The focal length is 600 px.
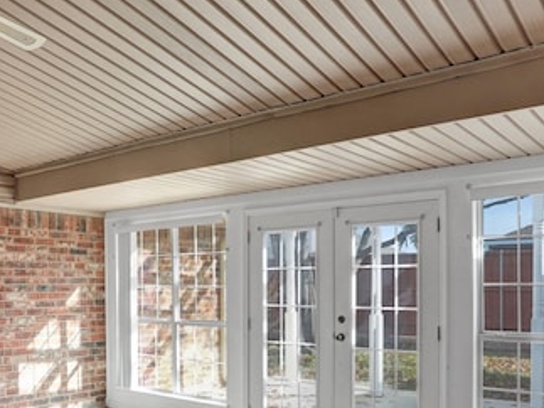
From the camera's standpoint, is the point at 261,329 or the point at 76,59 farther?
the point at 261,329

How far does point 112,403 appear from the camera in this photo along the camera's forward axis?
740cm

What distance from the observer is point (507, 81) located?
3.50 metres

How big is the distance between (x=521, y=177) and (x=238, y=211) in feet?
9.30

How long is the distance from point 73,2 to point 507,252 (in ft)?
12.3

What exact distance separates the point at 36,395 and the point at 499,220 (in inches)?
210

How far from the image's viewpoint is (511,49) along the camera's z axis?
3463 millimetres

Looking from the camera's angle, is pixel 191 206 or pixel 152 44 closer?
pixel 152 44

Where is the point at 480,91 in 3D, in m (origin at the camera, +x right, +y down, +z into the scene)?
(1.18, -0.62, 3.59)

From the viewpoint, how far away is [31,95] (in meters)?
4.75

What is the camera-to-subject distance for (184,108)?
462 cm

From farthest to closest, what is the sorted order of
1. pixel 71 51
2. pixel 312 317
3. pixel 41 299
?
pixel 41 299 → pixel 312 317 → pixel 71 51

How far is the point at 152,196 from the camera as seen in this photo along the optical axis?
257 inches

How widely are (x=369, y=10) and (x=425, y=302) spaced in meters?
2.74

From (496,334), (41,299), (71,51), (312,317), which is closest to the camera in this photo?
(71,51)

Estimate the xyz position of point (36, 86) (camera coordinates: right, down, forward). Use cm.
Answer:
(-178, -87, 460)

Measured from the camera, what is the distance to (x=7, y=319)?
6553 mm

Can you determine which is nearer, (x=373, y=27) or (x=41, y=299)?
(x=373, y=27)

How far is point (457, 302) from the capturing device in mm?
4970

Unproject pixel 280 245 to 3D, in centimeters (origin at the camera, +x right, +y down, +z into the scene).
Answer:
(8, 43, 617)

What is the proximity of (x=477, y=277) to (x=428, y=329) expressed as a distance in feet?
1.95

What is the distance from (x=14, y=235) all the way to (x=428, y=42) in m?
5.17

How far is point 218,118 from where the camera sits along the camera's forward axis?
473cm
